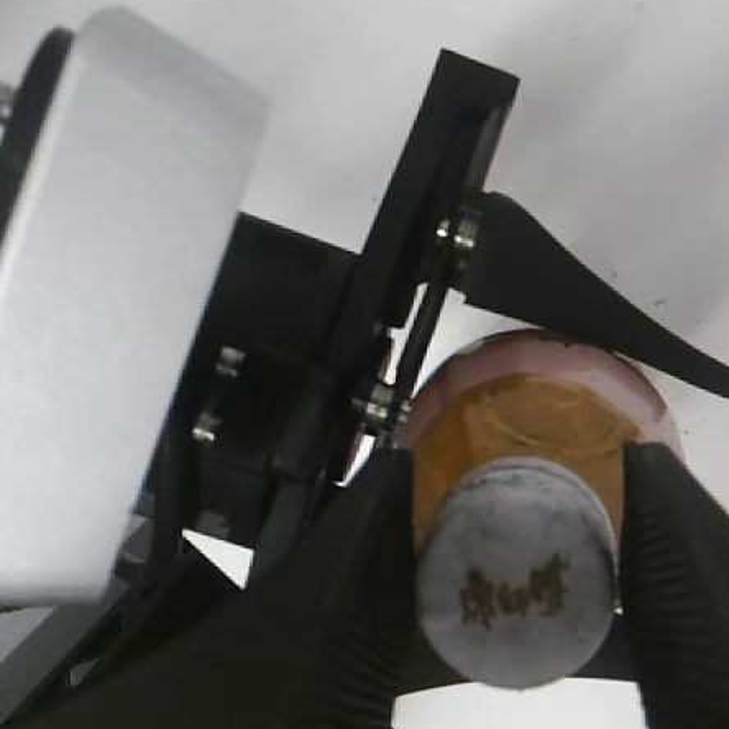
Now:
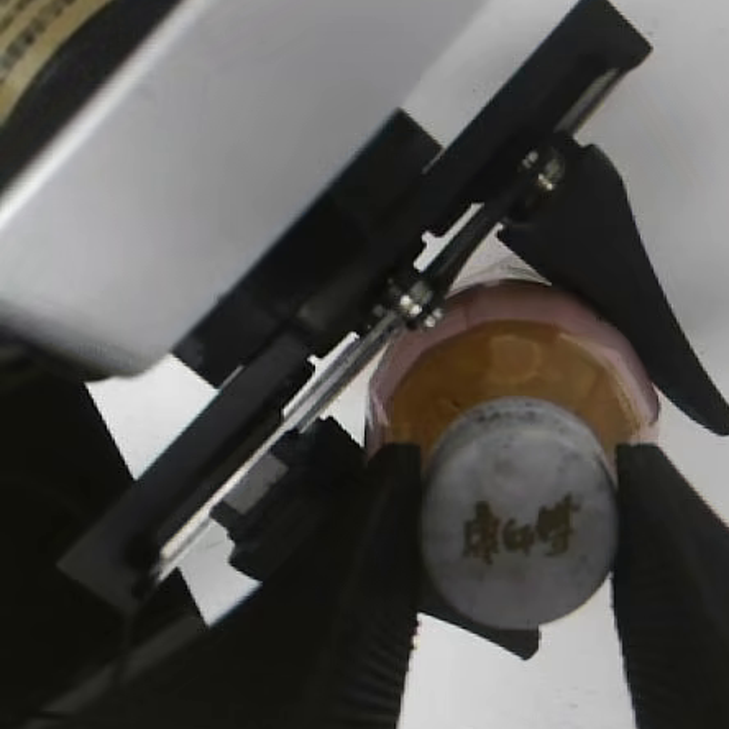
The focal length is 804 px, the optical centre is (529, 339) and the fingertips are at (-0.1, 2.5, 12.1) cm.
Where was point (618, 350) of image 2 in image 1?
[594, 367]
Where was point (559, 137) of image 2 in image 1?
[467, 192]
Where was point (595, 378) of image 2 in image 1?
[576, 405]
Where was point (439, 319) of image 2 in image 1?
[409, 411]
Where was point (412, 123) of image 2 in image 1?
[321, 244]
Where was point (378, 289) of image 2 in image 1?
[341, 409]
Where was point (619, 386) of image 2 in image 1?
[600, 405]
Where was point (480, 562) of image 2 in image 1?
[480, 628]
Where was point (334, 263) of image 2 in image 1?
[284, 407]
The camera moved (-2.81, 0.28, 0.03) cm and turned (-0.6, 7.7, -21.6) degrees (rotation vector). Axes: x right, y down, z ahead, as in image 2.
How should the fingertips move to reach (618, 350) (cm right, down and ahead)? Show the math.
In image 1: (594, 367)
Lens distortion: small
Without the rotation = (594, 367) rotated by (0.6, -7.7, 21.6) degrees = (475, 361)
Shift in x = 475 - 618 = -143 px
Pixels from centre = 475 - 529 = -54 px
Depth = (focal length × move right - pixels from centre × move ahead) / shift = (804 × (-2.81) - (-54) × 0.03) / (-143) = (-2259.24 - (-1.62)) / (-143) = -2257.62 / (-143) = 15.8 cm
Right of the camera = (x - centre x) × depth / focal length = (618 - 529) × 15.8 / 804 = 1.7 cm
Down from the camera = (y - centre y) × depth / focal length = (350 - 339) × 15.8 / 804 = 0.2 cm
Offset = (right, down, depth) - fingertips = (1.7, 0.2, 15.8) - (-0.1, 2.5, 12.1) = (1.8, -2.3, 3.7) cm
Is that point where the fingertips would close? no
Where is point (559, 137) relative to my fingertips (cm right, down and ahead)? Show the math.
In image 1: (467, 192)
Lens distortion: small
Without the rotation = (467, 192) rotated by (0.6, -7.7, 21.6) degrees = (421, 148)
Shift in x = 421 - 559 = -138 px
Pixels from centre = 421 - 529 = -108 px
Depth = (focal length × move right - pixels from centre × move ahead) / shift = (804 × (-2.81) - (-108) × 0.03) / (-138) = (-2259.24 - (-3.24)) / (-138) = -2256 / (-138) = 16.3 cm
Right of the camera = (x - centre x) × depth / focal length = (559 - 529) × 16.3 / 804 = 0.6 cm
Down from the camera = (y - centre y) × depth / focal length = (137 - 339) × 16.3 / 804 = -4.1 cm
Offset = (right, down, depth) - fingertips = (0.6, -4.1, 16.3) - (-0.1, 2.5, 12.1) = (0.7, -6.6, 4.2) cm
Is that point where the fingertips would close? no
